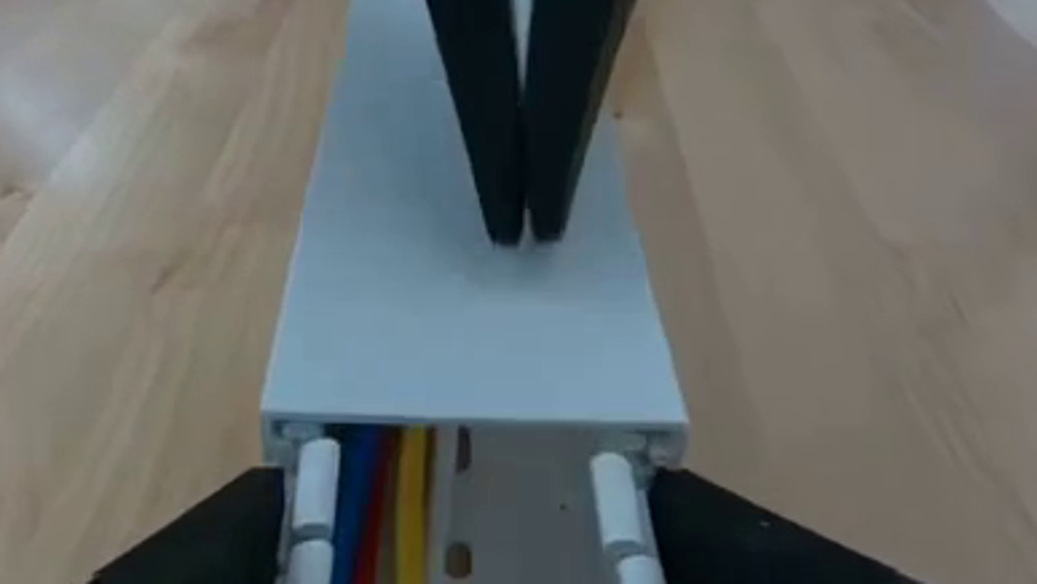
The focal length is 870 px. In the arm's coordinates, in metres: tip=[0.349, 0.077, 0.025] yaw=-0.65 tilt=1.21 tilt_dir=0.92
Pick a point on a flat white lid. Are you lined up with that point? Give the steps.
Flat white lid: pixel (470, 269)
Where the gripper would land if it went straight down: (474, 507)
Error right in the picture ~ 0.000 m
Error up in the picture ~ 0.026 m
Picture right, in the arm's axes = (cos(yaw), sin(yaw)) = (cos(-0.65), sin(-0.65)) = (0.796, -0.605)
Picture up, in the arm's axes = (-sin(yaw), cos(yaw)) = (0.605, 0.796)
Move = error right * picture right + error up * picture up = 0.000 * (0.796, -0.605) + 0.026 * (0.605, 0.796) = (0.016, 0.021) m
Target = tip + move = (0.349, 0.077) + (0.016, 0.021) = (0.365, 0.098) m
Distance to move = sqrt(0.016**2 + 0.021**2) = 0.026 m
Lined up (within 0.02 m)? 0.026 >= 0.02, so no
